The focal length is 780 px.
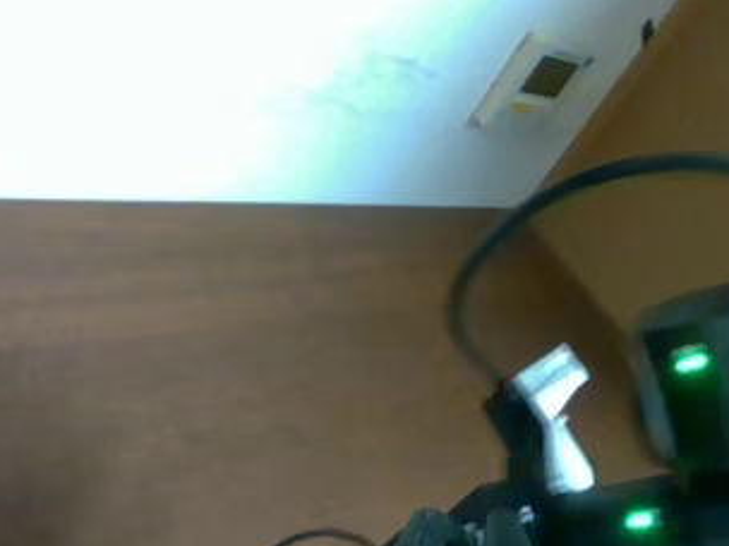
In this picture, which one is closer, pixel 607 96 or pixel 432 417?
pixel 432 417

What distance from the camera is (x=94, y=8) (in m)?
0.578

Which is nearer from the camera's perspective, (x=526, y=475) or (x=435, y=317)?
(x=526, y=475)

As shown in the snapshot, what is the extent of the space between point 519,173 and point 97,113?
58.0 centimetres

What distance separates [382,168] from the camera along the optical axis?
2.905 ft

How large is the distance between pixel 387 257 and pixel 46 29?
407 mm

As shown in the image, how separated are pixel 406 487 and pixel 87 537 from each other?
9.59 inches

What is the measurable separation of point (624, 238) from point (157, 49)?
660 mm

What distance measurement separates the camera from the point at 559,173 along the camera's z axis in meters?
1.095

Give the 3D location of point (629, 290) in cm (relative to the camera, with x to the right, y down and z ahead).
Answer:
(36.0, 2.4, 101.8)

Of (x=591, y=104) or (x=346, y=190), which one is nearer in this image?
(x=346, y=190)

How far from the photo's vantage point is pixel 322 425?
2.100 ft

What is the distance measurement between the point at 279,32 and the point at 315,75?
2.62 inches

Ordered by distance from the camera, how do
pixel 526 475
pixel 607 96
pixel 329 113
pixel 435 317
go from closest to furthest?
pixel 526 475
pixel 329 113
pixel 435 317
pixel 607 96

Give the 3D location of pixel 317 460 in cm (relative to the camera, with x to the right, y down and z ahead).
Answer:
(-3.3, 14.4, 61.0)

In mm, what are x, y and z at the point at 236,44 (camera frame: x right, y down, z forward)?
(-101, -187, 659)

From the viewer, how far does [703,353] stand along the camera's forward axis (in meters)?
0.274

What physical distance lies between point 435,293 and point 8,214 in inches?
16.23

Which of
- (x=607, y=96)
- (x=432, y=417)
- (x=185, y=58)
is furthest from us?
(x=607, y=96)

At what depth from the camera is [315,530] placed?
0.562 m

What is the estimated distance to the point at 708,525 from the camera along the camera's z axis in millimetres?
281

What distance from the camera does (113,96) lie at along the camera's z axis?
0.640 meters

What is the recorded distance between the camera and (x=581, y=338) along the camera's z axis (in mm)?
947
